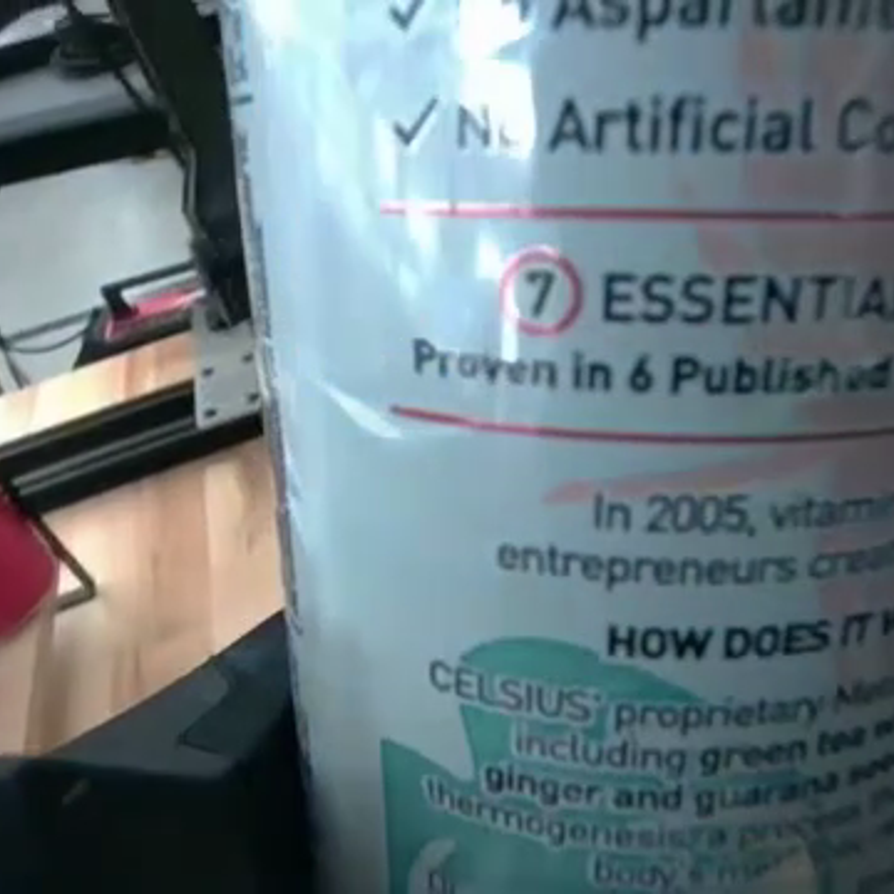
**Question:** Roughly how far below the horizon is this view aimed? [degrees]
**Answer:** 41°

